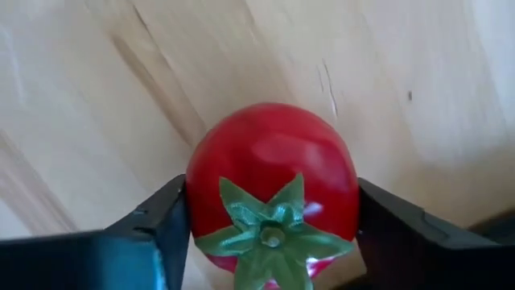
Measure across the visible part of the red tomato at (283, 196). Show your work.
True size ≈ 5.6 cm
Edge pixels: (188, 196), (358, 196)
Apparent size = 358 − 188 = 170 px
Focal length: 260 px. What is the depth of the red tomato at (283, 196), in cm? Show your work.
Distance = focal length × true size ÷ apparent size = 260 × 5.6 ÷ 170 = 8.6 cm
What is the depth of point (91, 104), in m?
0.135
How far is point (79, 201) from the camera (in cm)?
15.0
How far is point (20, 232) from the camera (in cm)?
15.7
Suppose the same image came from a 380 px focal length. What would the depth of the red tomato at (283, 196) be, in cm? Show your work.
Distance = focal length × true size ÷ apparent size = 380 × 5.6 ÷ 170 = 12.5 cm
